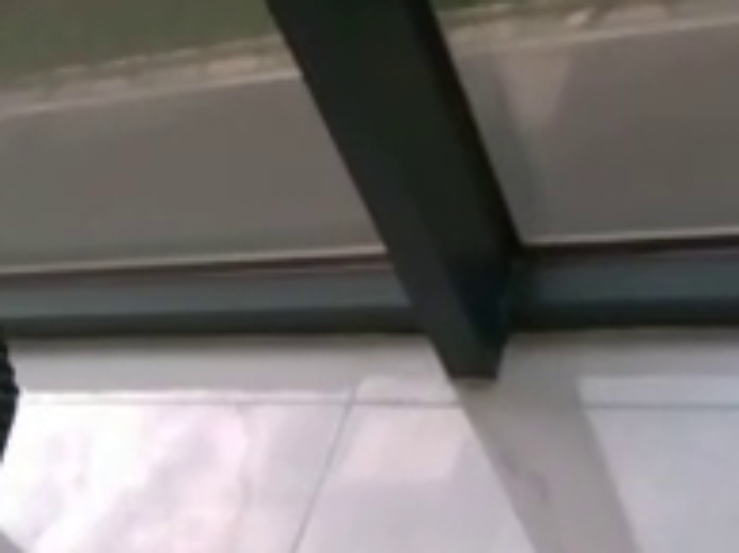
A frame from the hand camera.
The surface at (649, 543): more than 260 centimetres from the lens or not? no
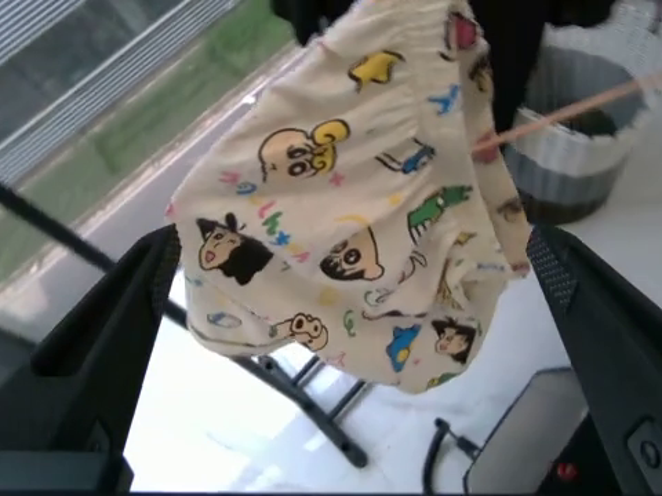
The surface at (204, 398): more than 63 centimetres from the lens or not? yes
